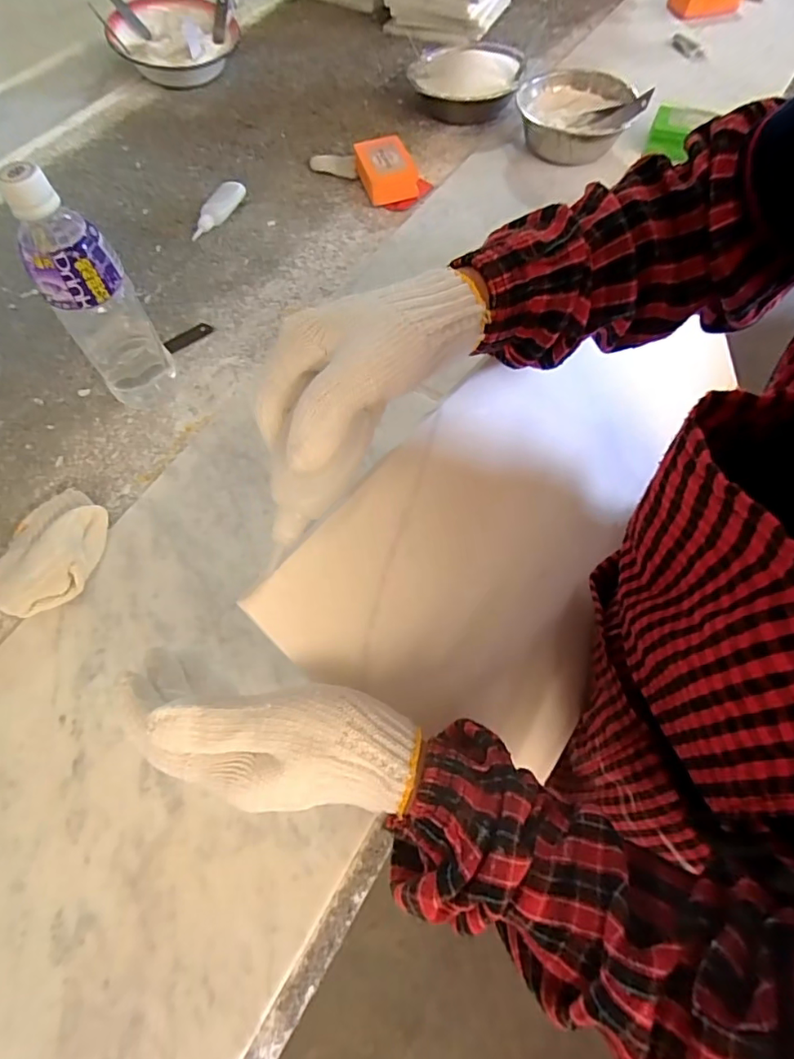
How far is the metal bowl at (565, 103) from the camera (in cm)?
64.0
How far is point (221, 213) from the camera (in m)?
0.615
